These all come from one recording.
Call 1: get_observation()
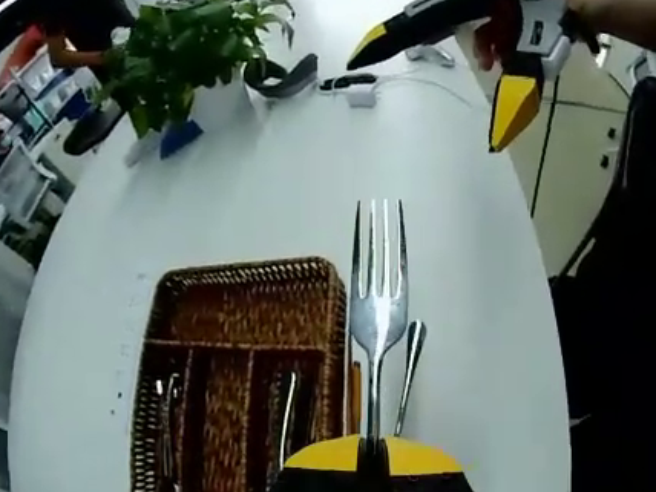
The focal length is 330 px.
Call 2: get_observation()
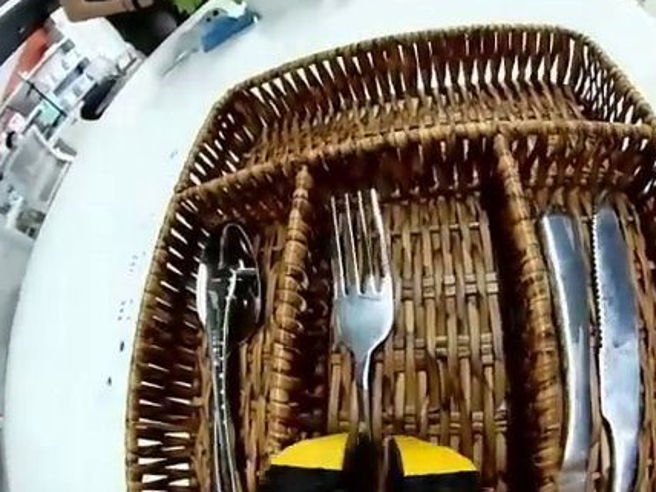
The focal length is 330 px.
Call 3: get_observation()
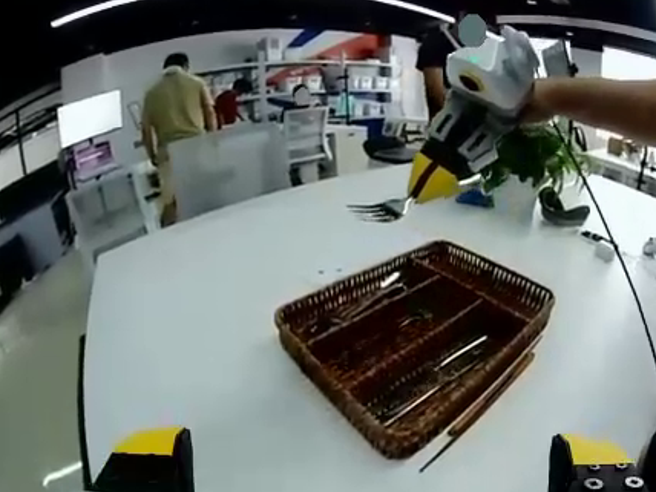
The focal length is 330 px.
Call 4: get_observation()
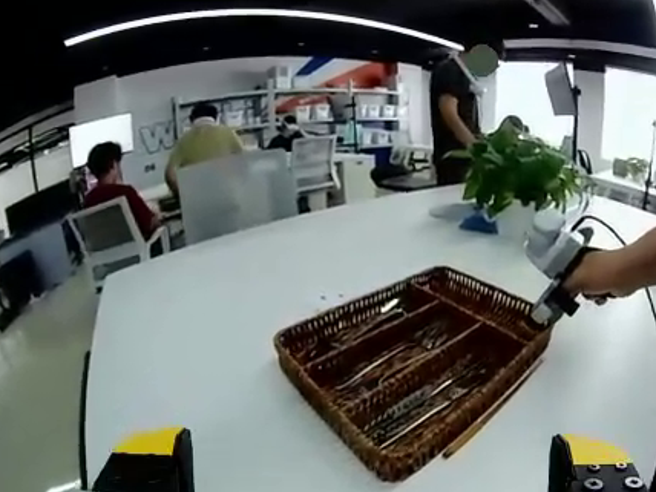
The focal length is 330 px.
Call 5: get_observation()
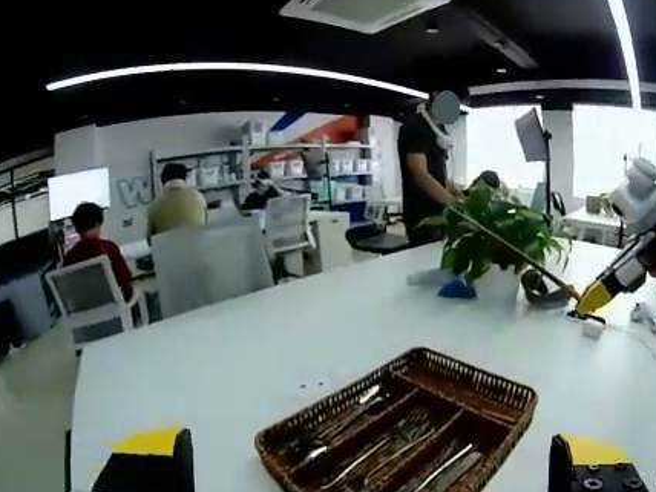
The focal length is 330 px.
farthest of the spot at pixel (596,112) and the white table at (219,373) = spot at pixel (596,112)
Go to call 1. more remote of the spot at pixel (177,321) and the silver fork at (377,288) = spot at pixel (177,321)
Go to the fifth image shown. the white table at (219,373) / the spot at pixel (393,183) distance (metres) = 5.722
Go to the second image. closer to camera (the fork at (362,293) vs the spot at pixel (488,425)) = spot at pixel (488,425)
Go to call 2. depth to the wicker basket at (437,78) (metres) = 0.186
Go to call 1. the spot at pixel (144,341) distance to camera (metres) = 0.355
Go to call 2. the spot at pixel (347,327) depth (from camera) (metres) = 0.134
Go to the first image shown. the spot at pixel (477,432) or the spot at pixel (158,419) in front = spot at pixel (477,432)
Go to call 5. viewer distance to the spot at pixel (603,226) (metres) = 2.299
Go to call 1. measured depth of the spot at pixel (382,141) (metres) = 0.499
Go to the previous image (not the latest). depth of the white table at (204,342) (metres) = 0.506
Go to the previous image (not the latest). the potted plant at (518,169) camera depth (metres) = 0.707
